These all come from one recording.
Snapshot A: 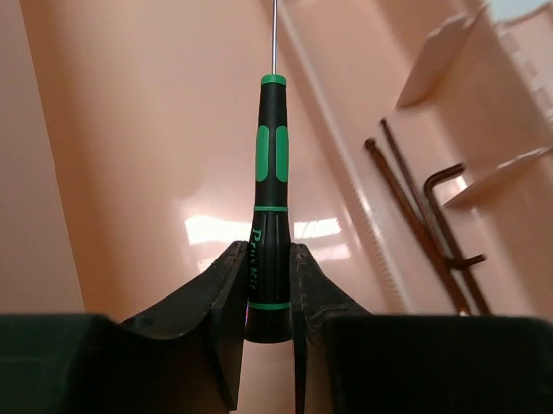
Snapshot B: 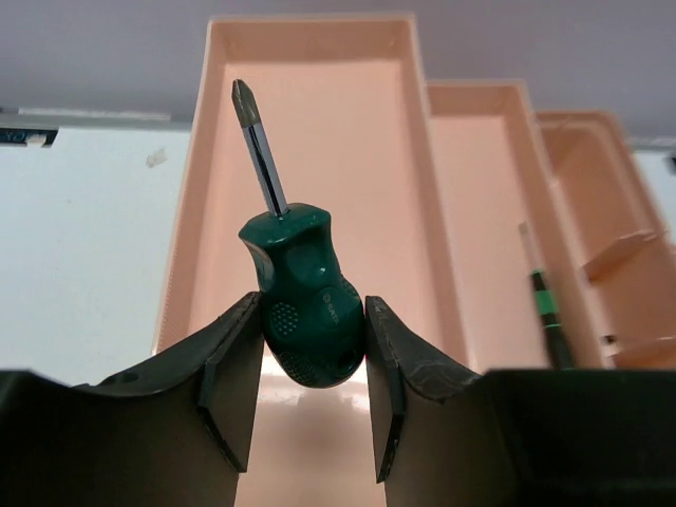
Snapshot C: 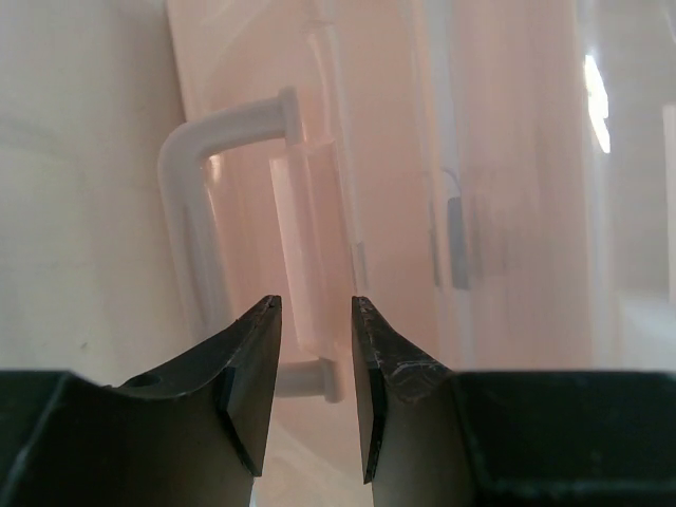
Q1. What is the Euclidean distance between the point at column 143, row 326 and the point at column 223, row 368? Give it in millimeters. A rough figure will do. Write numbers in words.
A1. one hundred eighty-eight millimetres

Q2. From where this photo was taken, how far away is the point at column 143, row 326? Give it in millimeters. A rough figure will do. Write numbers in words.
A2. two hundred forty-five millimetres

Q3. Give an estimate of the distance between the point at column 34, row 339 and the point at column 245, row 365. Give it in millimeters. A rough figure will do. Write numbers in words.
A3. one hundred thirty-three millimetres

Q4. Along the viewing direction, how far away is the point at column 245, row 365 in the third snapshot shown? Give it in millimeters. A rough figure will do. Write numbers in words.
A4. ninety-one millimetres

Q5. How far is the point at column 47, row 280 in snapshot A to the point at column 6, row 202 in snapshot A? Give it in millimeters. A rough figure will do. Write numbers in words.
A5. twenty-eight millimetres

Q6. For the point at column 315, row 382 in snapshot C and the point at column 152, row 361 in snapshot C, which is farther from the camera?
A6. the point at column 152, row 361 in snapshot C

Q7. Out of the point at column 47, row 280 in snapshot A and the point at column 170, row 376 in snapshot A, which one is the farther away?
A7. the point at column 47, row 280 in snapshot A

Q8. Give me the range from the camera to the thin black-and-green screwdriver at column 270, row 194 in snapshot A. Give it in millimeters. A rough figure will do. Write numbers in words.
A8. one hundred thirty-nine millimetres

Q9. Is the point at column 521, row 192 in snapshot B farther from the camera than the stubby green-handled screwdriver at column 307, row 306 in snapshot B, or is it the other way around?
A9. the point at column 521, row 192 in snapshot B

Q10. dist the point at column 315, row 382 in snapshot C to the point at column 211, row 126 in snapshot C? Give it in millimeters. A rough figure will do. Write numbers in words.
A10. one hundred nine millimetres

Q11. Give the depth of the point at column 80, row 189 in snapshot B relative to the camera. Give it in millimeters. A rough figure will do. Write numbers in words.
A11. five hundred forty-four millimetres

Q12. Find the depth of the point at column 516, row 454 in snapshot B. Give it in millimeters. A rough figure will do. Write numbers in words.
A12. thirty-four millimetres

